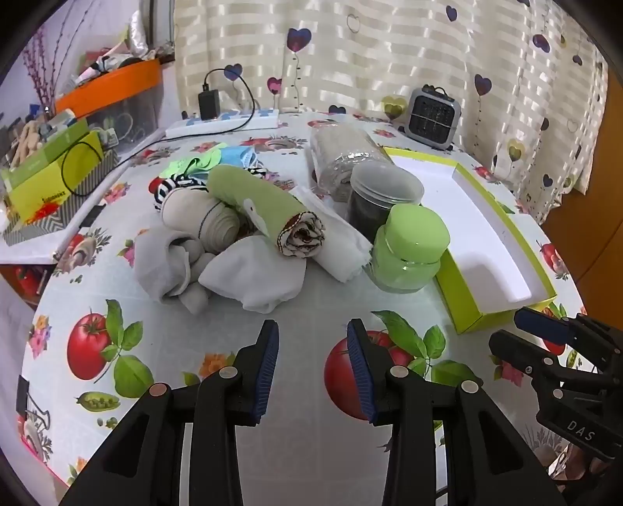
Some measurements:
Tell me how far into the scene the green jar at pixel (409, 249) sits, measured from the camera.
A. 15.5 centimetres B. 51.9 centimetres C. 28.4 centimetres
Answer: A
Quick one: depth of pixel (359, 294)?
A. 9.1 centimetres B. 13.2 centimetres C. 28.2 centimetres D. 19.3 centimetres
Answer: D
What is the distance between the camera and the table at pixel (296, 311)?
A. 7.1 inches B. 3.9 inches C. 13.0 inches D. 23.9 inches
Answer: A
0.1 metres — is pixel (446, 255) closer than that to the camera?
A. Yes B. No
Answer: B
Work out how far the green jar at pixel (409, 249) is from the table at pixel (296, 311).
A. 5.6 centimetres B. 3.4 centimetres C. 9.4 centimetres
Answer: C
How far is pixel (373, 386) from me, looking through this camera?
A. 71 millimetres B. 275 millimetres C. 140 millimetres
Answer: A
